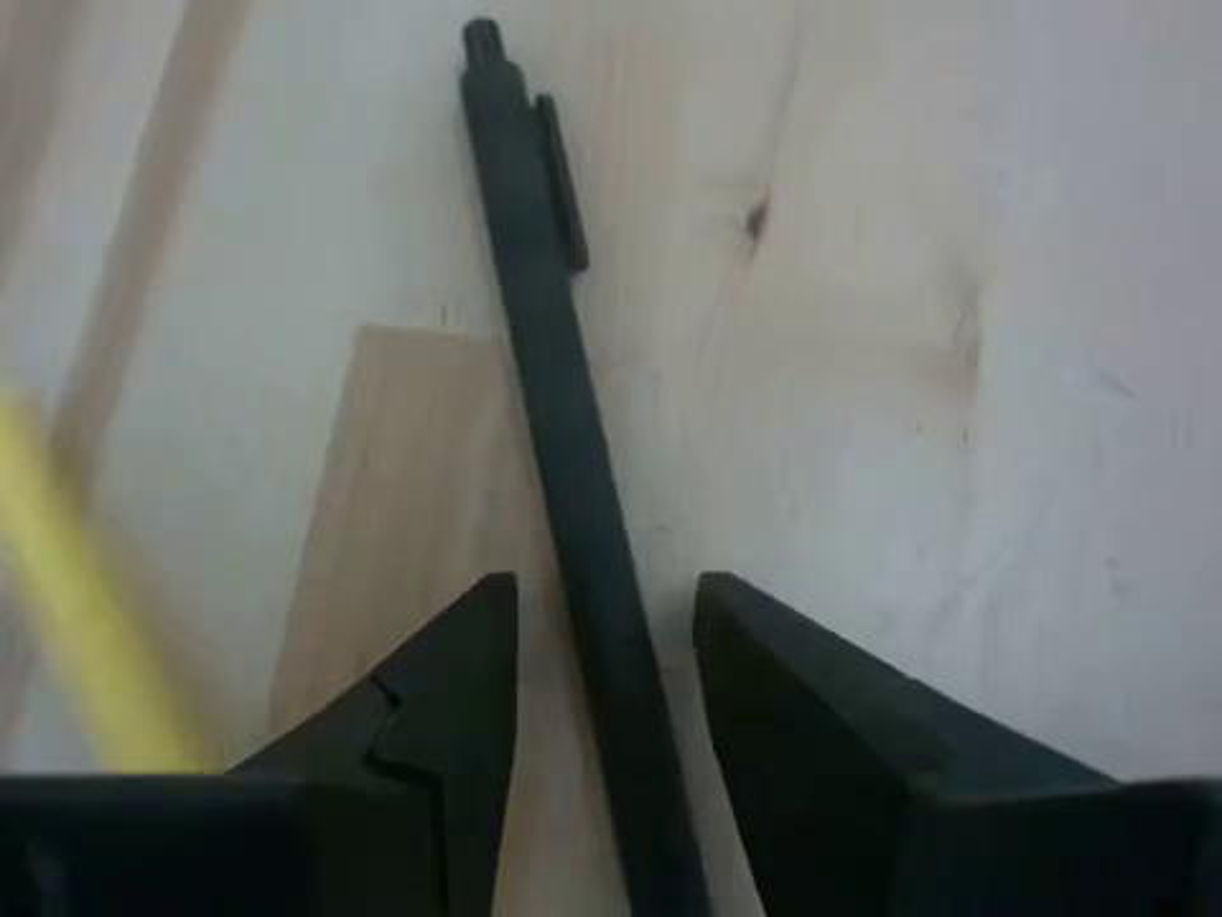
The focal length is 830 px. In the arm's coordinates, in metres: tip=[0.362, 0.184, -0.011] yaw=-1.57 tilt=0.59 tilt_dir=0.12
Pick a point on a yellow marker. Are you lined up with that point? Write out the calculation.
Yellow marker: pixel (59, 576)
Going straight down, the gripper lands at: (612, 608)
Gap right in the picture ≈ -0.075 m
Gap up in the picture ≈ 0.004 m
Picture right, in the arm's axes = (cos(yaw), sin(yaw)) = (cos(-1.57), sin(-1.57)) = (0.001, -1.000)
Picture up, in the arm's axes = (-sin(yaw), cos(yaw)) = (1.000, 0.001)
Move = gap right · picture right + gap up · picture up = -0.075 · (0.001, -1.000) + 0.004 · (1.000, 0.001) = (0.004, 0.075) m
New position = tip + move = (0.362, 0.184) + (0.004, 0.075) = (0.366, 0.259) m
Distance to move = √(0.004² + 0.075²) = 0.075 m
Lined up (within 0.02 m)? 0.075 ≥ 0.02, so no
